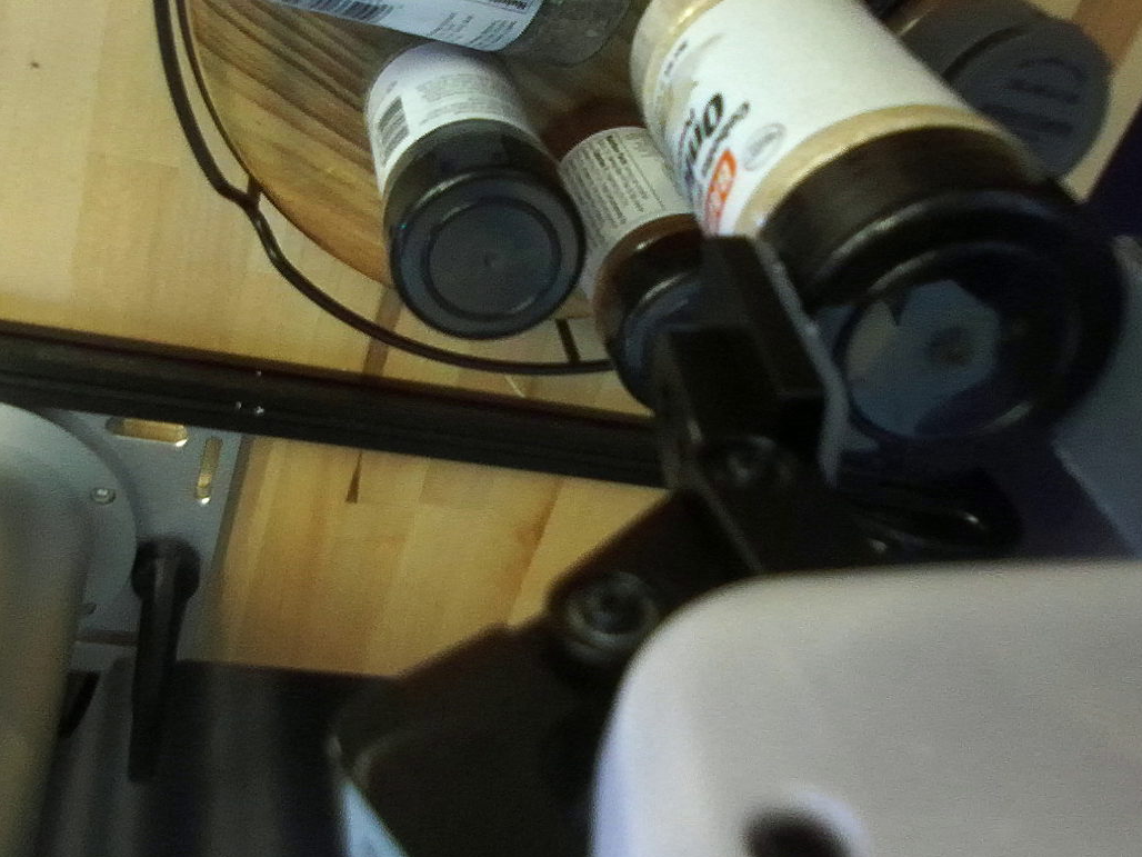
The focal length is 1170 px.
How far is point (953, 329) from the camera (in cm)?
12.7
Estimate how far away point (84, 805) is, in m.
0.74
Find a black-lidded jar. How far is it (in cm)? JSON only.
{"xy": [484, 238], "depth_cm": 25.9}
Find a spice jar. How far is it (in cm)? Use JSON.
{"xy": [840, 163], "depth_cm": 15.8}
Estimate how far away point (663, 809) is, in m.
0.07
